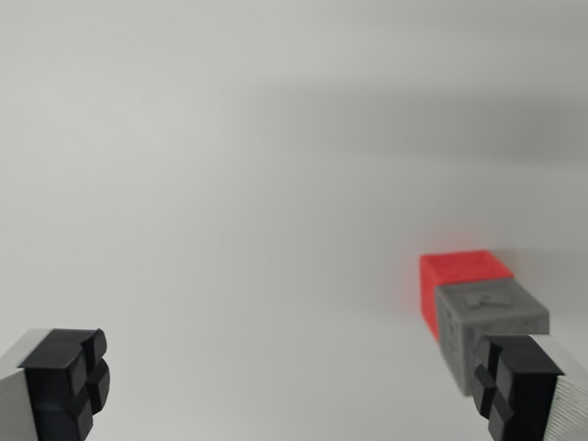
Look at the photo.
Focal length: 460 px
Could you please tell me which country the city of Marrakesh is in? Marrakesh is in Morocco.
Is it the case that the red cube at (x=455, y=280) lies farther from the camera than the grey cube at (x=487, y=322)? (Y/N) Y.
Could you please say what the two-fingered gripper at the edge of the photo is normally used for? It is normally used for grasping and moving objects.
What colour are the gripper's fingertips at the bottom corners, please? Mostly black
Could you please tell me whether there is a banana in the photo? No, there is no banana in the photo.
